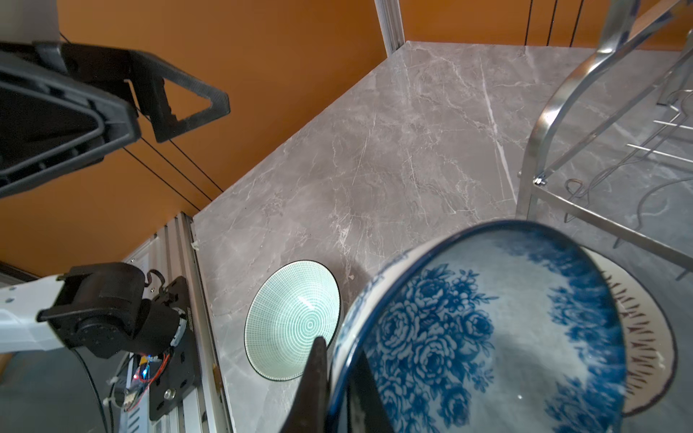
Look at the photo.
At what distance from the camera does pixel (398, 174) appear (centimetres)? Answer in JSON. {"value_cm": 39.3}
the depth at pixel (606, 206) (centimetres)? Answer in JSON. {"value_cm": 25.1}
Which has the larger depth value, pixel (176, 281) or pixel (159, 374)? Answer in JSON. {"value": "pixel (176, 281)"}
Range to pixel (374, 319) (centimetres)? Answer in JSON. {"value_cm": 7.1}
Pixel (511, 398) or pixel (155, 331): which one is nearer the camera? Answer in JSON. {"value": "pixel (511, 398)"}
